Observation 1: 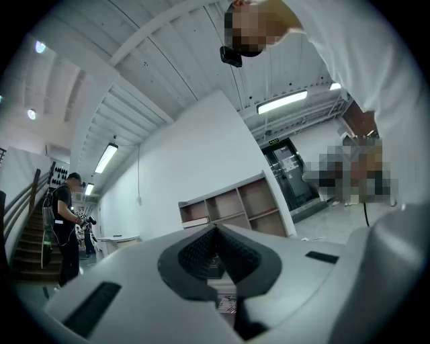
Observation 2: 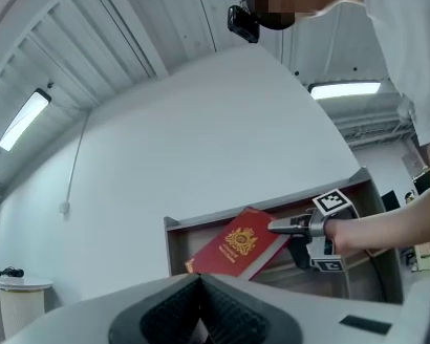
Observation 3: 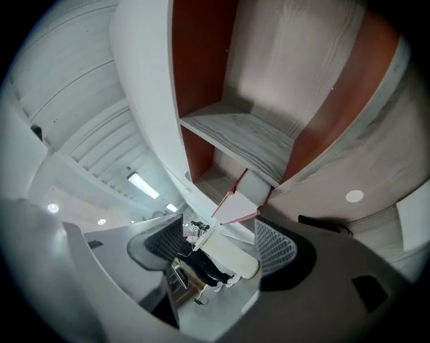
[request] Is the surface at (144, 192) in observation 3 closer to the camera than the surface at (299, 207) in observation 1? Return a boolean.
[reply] True
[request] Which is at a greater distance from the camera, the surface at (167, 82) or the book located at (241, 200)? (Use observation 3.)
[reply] The surface at (167, 82).
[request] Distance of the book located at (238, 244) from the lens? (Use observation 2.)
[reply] ~0.37 metres.
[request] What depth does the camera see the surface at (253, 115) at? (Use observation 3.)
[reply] ~0.21 metres.
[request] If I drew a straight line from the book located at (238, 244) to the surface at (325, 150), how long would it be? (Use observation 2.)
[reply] ~0.72 metres.
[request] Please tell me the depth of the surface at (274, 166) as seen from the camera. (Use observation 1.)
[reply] ~2.98 metres.
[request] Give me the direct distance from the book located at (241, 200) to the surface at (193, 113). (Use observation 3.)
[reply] ~0.19 metres.
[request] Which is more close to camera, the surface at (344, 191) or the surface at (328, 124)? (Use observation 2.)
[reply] The surface at (344, 191).
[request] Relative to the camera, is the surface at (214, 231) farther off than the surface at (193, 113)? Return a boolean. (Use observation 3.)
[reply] True
